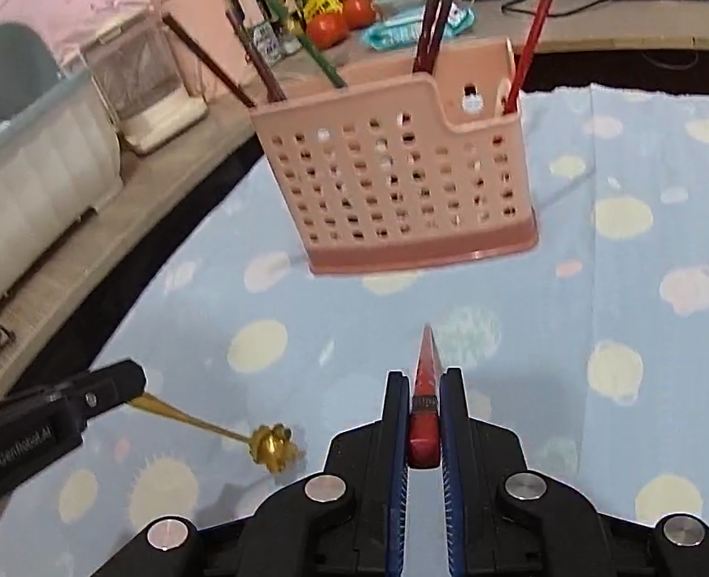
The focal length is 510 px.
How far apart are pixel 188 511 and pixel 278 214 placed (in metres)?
0.311

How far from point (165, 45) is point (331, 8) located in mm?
470

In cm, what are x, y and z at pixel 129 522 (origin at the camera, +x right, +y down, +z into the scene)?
(-16.1, 16.2, 30.5)

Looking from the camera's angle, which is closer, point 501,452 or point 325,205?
point 501,452

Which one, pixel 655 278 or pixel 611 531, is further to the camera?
pixel 655 278

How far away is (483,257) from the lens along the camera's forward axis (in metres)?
0.371

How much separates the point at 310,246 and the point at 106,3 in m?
0.801

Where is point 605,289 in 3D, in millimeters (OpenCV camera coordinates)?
(164, 2, 307)

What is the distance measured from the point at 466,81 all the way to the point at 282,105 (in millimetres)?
135

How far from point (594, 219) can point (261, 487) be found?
1.006 feet

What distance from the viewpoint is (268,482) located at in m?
0.296

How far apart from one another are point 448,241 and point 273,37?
0.819m

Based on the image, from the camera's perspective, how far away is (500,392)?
284 mm

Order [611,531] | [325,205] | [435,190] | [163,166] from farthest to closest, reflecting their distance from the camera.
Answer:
[163,166]
[325,205]
[435,190]
[611,531]

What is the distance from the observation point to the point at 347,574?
66 millimetres

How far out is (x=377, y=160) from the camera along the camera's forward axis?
1.113 ft

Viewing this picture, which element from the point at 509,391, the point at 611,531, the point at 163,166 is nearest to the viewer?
the point at 611,531

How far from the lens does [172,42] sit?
0.802 metres

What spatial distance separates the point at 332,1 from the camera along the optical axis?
1065mm

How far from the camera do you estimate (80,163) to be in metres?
0.585

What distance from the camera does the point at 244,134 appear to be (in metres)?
0.670

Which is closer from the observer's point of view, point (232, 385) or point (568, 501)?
point (568, 501)

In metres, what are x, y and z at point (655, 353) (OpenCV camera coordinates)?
(0.173, 0.040, 0.259)
